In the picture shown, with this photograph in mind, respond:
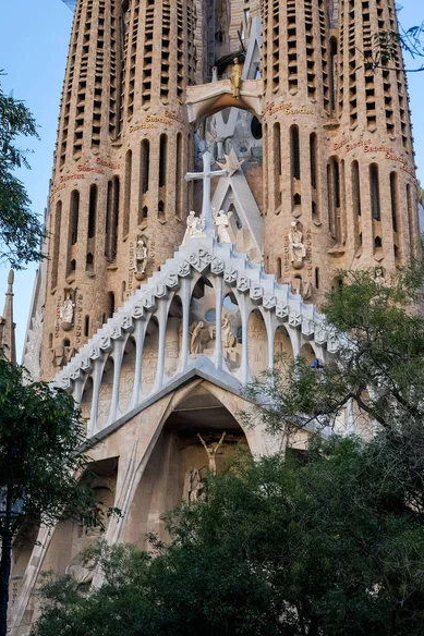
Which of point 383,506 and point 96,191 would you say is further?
point 96,191

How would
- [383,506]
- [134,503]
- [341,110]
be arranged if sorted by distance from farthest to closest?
[341,110] > [134,503] > [383,506]

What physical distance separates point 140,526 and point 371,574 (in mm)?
10996

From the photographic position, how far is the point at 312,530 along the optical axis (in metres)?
11.3

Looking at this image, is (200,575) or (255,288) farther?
(255,288)

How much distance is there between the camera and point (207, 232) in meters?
22.0

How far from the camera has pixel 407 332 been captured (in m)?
11.1

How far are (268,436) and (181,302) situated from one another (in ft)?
12.8

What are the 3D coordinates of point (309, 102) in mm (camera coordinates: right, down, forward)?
(2382, -5287, 25702)

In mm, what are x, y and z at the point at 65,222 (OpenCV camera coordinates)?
(-3583, -2340, 25674)

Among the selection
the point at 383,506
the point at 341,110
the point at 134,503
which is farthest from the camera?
the point at 341,110

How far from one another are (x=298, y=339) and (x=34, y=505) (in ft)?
32.2

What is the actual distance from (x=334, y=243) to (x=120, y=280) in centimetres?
518

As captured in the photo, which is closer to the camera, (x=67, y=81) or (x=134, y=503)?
(x=134, y=503)

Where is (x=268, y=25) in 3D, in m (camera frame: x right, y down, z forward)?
(1.48, -7.64, 27.33)

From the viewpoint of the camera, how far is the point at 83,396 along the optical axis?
884 inches

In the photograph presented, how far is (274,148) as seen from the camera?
25.6 metres

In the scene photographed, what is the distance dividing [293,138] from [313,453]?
14.1 m

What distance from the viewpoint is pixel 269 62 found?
26.7 meters

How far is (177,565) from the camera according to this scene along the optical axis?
12.9 m

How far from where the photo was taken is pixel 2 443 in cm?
1084

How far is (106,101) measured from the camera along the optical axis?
27314mm

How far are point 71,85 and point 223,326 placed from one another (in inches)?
360
